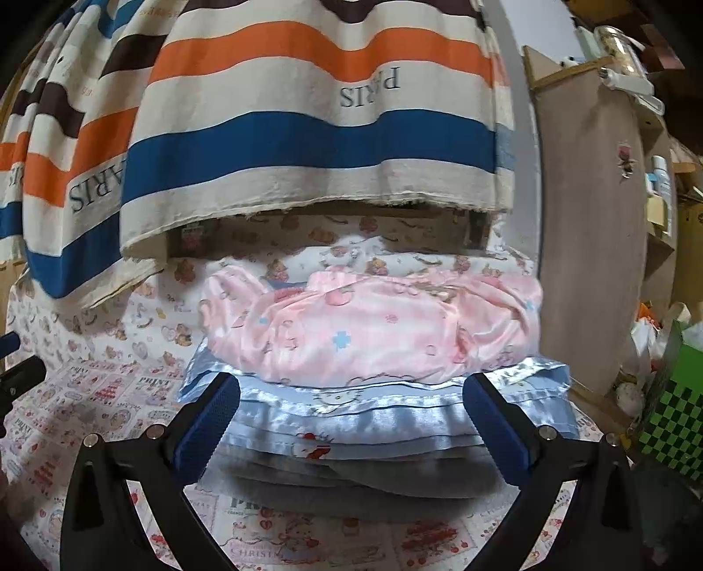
i need the depth for point column 383, row 355
Reply in plain English. Answer: Point column 383, row 355 sits about 16.1 centimeters away.
Ranking point column 353, row 359 and point column 491, row 424 by distance from the camera, which comes out farther? Reply in plain English. Answer: Point column 353, row 359, by depth.
How far apart are point column 355, row 386 and point column 491, row 424 in real space, point to point? Reply in plain English. Answer: I get 9.3 centimeters.
Okay, point column 241, row 137 versus point column 355, row 386: which one's closer to the camera? Reply in plain English. Answer: Point column 355, row 386 is nearer the lens.
am i right that point column 226, row 111 is further from camera than point column 541, row 216
Answer yes or no. Answer: No.
need distance point column 226, row 111 to point column 241, row 137
Reply in plain English. Answer: Approximately 4.2 centimeters.
